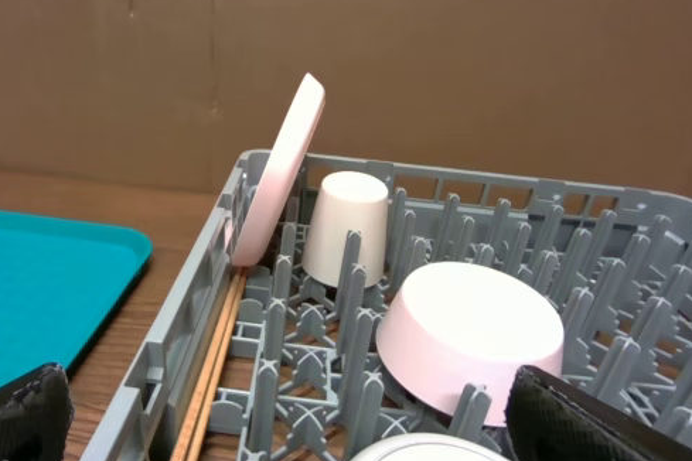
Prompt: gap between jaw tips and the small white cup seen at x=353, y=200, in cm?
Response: 28.5

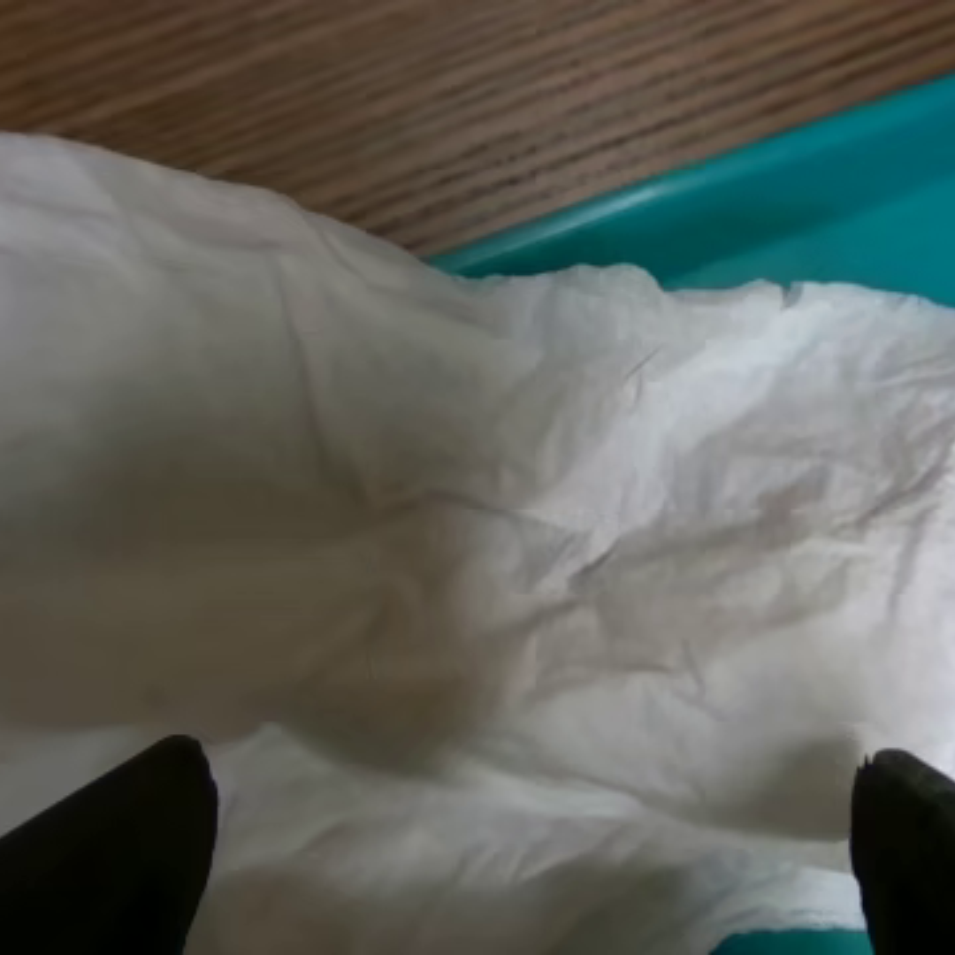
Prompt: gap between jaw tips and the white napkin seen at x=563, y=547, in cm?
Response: 3.1

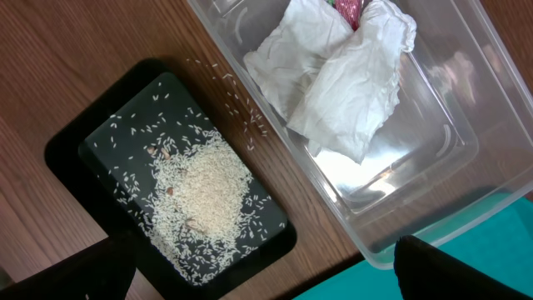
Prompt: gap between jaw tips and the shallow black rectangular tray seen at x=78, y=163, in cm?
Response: 34.5

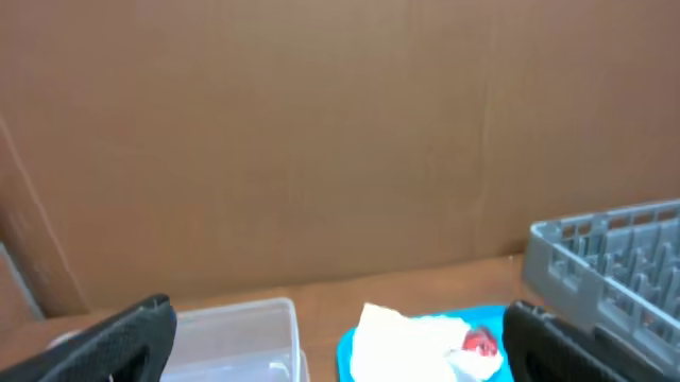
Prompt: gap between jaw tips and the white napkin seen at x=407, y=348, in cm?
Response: 43.9

